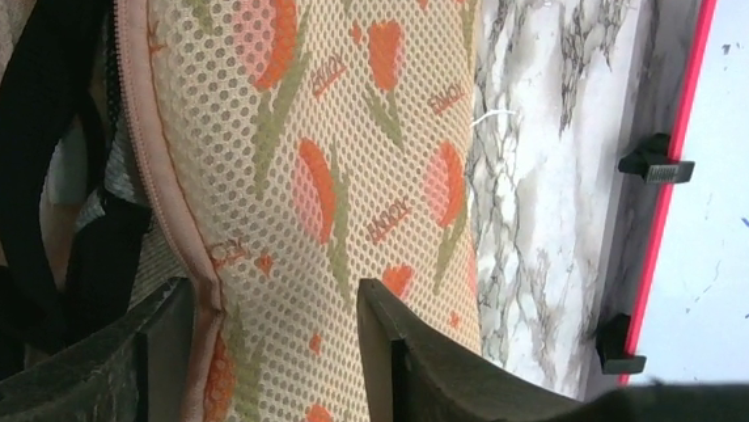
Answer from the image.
<question>If you counted objects on each side of the photo's vertical midline, which side's count, right or left, would include the whiteboard at column 744, row 299?</question>
<answer>Right</answer>
<question>Laying a cloth over one half of the frame, right or left, which half leaves the part of the whiteboard at column 744, row 299 uncovered?</question>
<answer>Left</answer>
